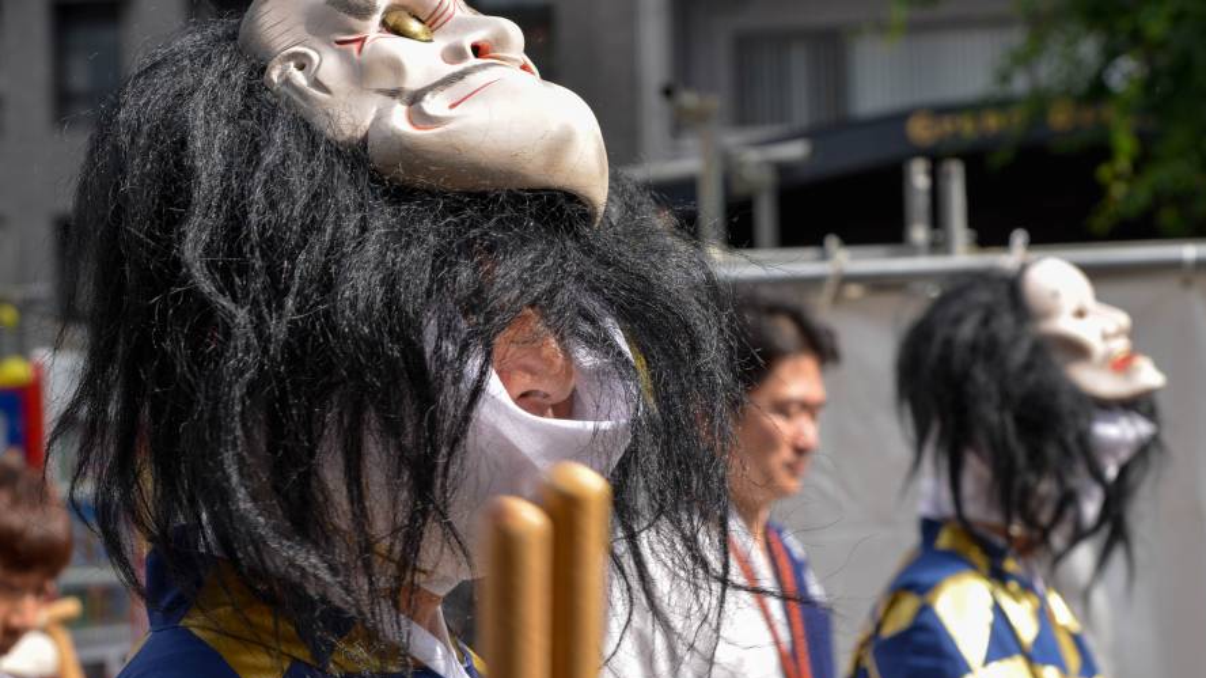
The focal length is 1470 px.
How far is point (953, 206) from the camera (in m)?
3.504
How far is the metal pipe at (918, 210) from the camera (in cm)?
361.7
